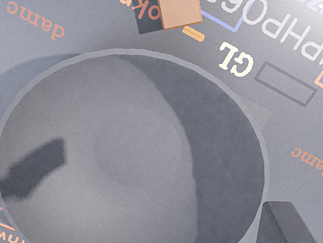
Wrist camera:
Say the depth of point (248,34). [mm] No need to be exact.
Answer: 207 mm
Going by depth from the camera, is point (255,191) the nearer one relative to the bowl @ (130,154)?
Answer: yes
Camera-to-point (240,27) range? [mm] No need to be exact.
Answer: 205 mm
